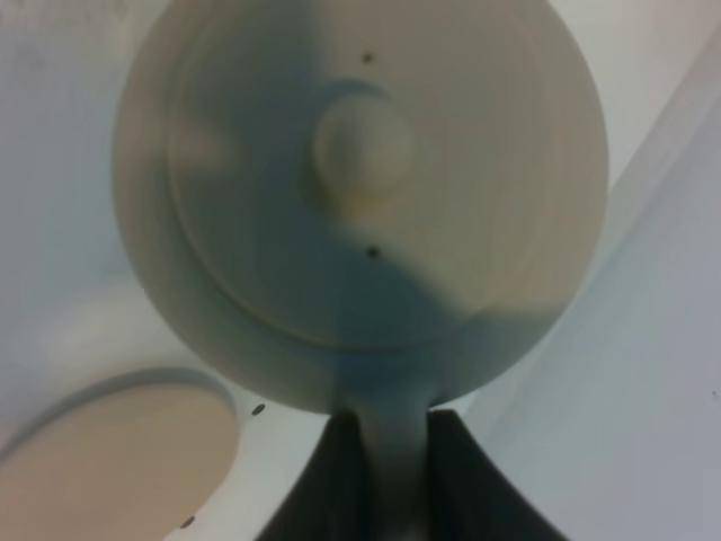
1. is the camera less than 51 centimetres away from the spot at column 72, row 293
yes
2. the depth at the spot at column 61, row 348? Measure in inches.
9.4 inches
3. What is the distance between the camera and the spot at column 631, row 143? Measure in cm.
41.3 centimetres
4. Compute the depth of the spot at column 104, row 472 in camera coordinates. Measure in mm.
282 millimetres
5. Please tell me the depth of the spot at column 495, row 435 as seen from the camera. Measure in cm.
48.2 centimetres
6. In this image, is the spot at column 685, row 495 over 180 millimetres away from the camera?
yes
